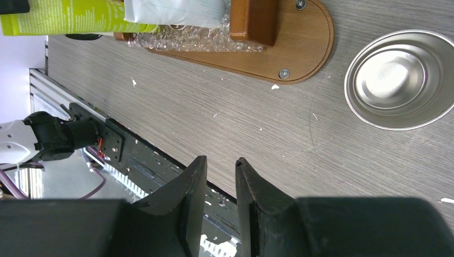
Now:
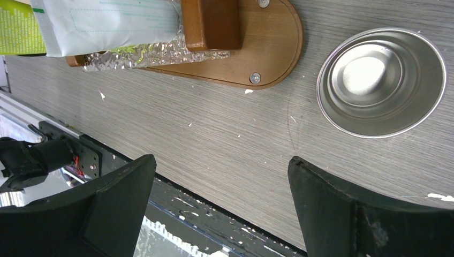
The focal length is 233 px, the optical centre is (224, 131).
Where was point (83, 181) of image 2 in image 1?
[103, 164]
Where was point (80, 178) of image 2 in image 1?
[100, 159]
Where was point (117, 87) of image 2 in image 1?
[149, 75]
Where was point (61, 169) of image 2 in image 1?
[83, 150]
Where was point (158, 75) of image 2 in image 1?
[190, 67]
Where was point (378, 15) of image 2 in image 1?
[406, 24]
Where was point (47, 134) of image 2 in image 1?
[75, 115]
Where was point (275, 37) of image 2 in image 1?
[307, 37]
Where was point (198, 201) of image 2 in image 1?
[213, 190]
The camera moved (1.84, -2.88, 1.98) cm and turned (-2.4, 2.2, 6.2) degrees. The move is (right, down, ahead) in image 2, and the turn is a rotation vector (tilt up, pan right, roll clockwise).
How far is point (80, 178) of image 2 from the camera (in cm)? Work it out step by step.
In image 1: (100, 159)
Lens distortion: small
Without the rotation = (100, 159) rotated by (2.4, -2.2, -6.2) degrees = (92, 164)
Parallax in y = 164 - 178 = -14 px
Pixels from centre = 164 - 131 = 33 px
Depth = (focal length × move down - pixels from centre × move ahead) / parallax = (233 × (-2.88) - 33 × 1.98) / (-14) = (-671.04 - 65.34) / (-14) = -736.38 / (-14) = 52.6 cm
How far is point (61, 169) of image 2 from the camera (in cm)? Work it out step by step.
In image 1: (83, 150)
Lens distortion: small
Without the rotation = (83, 150) rotated by (2.4, -2.2, -6.2) degrees = (74, 156)
Parallax in x = 74 - 61 = 13 px
Pixels from centre = 74 - 224 = -150 px
Depth = (focal length × move right - pixels from centre × move ahead) / parallax = (233 × 1.84 - (-150) × 1.98) / 13 = (428.72 - (-297)) / 13 = 725.72 / 13 = 55.8 cm
